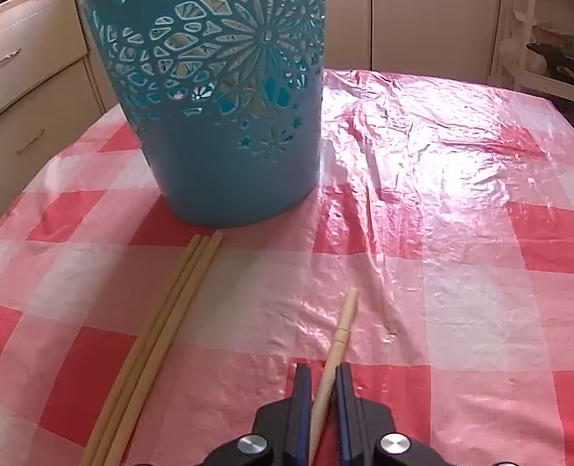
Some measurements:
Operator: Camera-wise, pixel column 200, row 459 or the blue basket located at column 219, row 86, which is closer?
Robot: pixel column 200, row 459
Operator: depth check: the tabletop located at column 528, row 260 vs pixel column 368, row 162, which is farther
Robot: pixel column 368, row 162
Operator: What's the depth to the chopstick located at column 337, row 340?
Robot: 13.5 cm
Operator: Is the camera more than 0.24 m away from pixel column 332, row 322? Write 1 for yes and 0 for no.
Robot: 0
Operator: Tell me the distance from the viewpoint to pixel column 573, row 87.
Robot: 60.9 cm
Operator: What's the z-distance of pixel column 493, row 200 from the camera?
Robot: 18.8 cm
